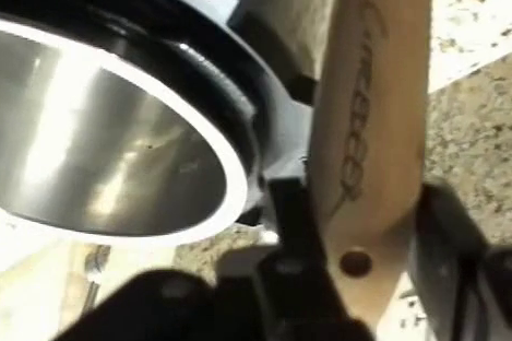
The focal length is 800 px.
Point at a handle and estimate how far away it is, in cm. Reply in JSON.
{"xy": [372, 90], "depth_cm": 14.5}
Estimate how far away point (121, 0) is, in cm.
28.1
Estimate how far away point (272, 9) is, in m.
0.305
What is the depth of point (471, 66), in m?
0.579
